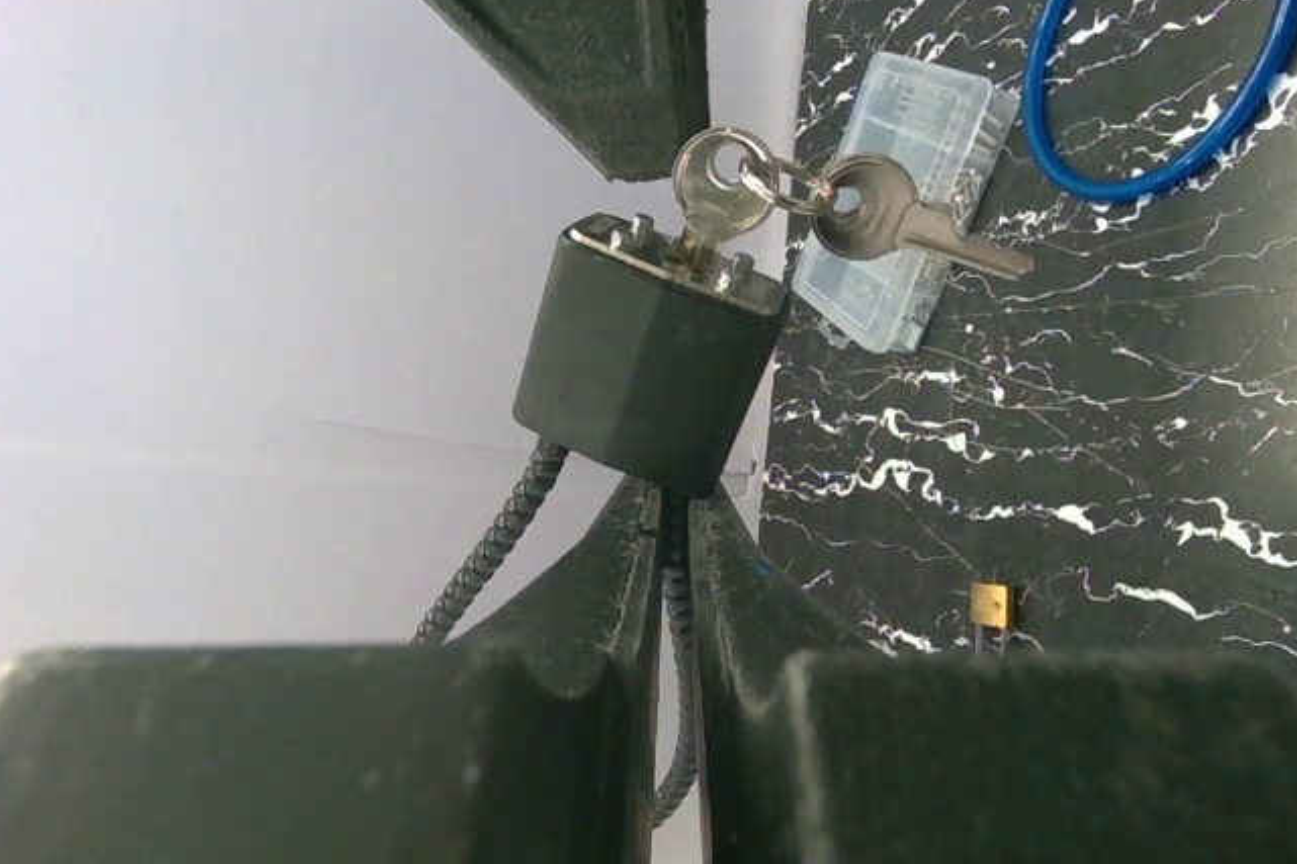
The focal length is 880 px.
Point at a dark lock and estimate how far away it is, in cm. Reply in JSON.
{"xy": [652, 336], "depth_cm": 12.1}
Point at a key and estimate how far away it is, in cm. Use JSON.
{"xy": [891, 221], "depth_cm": 12.8}
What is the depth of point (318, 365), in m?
0.681
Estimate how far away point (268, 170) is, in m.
0.662
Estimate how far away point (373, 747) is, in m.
0.031
